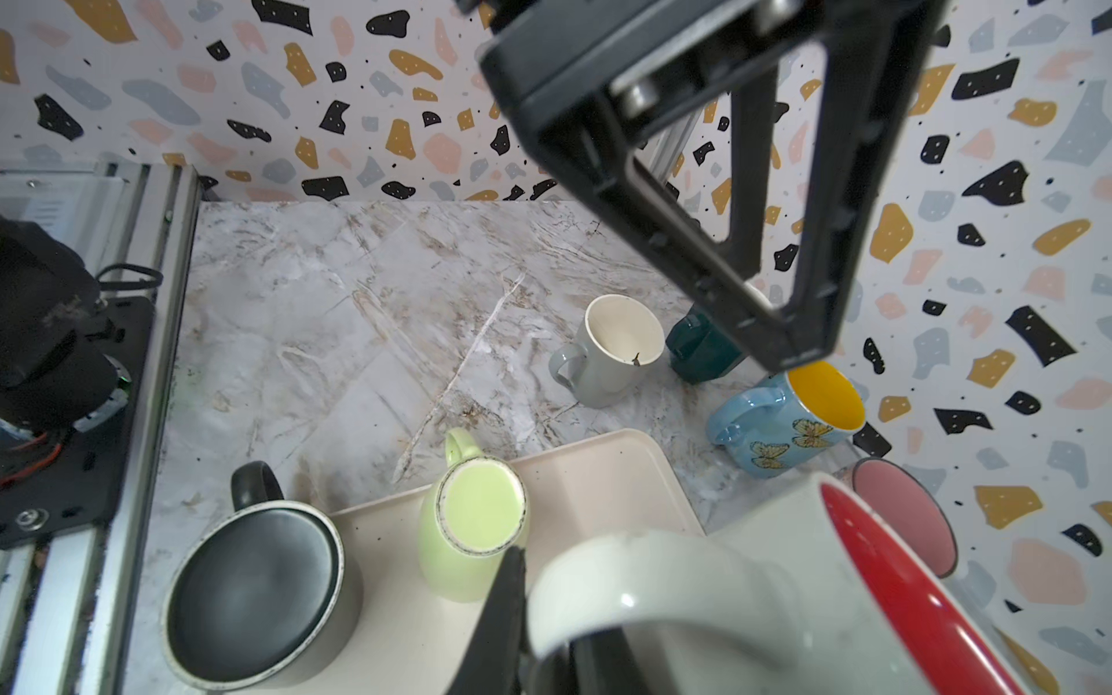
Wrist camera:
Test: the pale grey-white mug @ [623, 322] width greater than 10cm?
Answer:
no
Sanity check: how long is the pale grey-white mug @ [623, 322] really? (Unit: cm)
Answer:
~11.2cm
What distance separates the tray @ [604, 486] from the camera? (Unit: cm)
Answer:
~38.1cm
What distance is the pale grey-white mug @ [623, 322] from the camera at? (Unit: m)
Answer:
~0.400m
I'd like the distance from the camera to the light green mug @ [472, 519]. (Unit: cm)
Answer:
~23.7cm
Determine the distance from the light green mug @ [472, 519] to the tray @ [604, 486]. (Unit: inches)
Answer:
~7.0in
